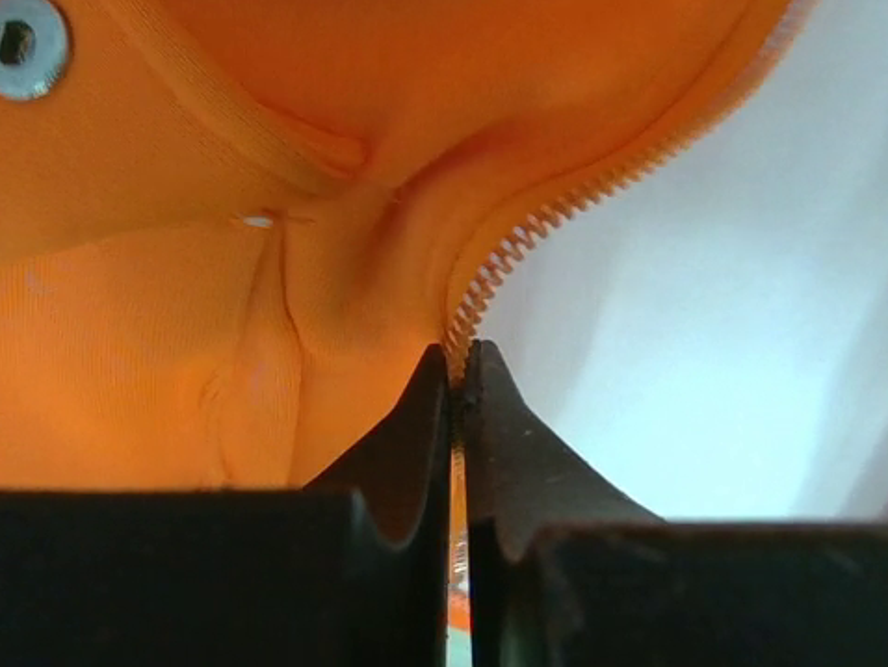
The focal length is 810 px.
Would a sideways shift to the camera's right take the gripper toward or away from the metal snap located at <17, 41>?
away from
In the camera image, which way should you not move to go from the metal snap located at <17, 41> toward the zipper tape located at <537, 229>, left or right?
left
